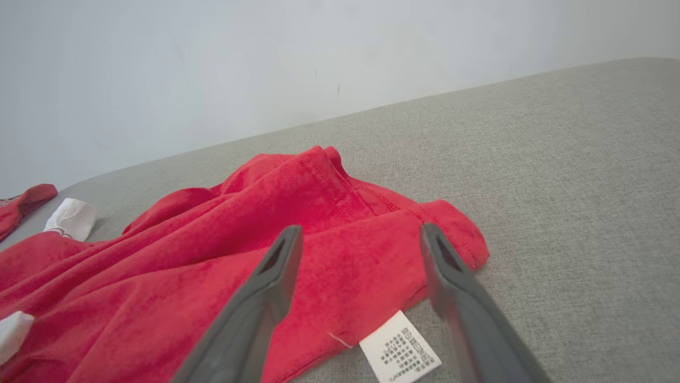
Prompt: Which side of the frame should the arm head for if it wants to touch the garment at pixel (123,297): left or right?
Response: left

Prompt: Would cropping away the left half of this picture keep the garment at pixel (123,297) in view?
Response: no

